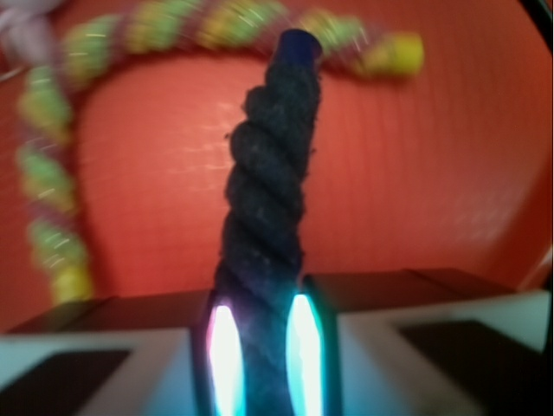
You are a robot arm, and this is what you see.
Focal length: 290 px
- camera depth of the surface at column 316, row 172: 12.2 cm
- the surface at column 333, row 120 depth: 12.0 cm
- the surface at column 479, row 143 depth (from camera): 12.0 cm
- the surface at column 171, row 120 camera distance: 12.1 cm
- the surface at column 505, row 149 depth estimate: 12.0 cm
